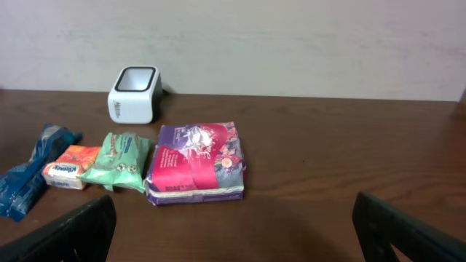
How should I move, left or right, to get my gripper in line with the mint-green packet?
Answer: Left.
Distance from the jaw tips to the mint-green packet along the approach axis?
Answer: 19.0 cm.
